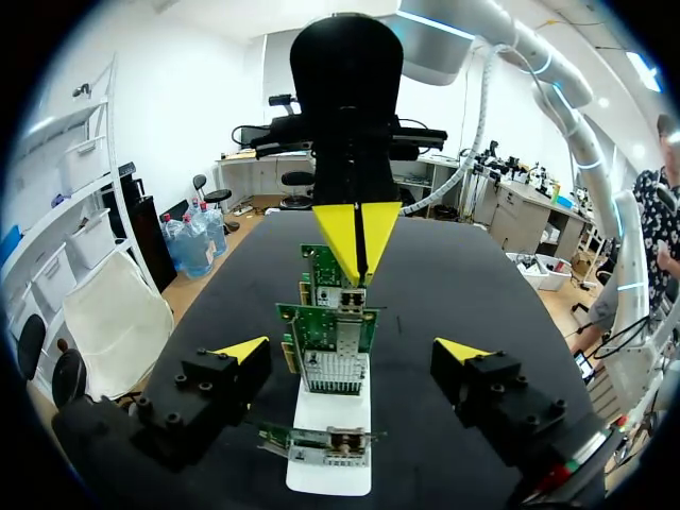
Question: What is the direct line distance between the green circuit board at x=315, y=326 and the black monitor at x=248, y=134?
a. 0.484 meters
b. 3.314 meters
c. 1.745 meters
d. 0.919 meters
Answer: b.

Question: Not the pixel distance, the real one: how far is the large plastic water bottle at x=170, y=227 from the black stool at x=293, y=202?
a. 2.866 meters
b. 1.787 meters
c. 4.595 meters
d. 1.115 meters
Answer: d.

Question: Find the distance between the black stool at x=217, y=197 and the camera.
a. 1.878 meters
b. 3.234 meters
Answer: a.

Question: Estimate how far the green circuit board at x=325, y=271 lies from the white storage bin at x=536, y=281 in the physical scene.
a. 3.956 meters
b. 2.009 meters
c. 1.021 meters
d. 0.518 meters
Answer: b.

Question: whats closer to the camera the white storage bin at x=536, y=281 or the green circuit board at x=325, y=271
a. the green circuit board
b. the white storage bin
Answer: a.

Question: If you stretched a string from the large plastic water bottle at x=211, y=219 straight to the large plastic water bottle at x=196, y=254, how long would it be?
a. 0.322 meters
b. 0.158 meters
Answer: a.

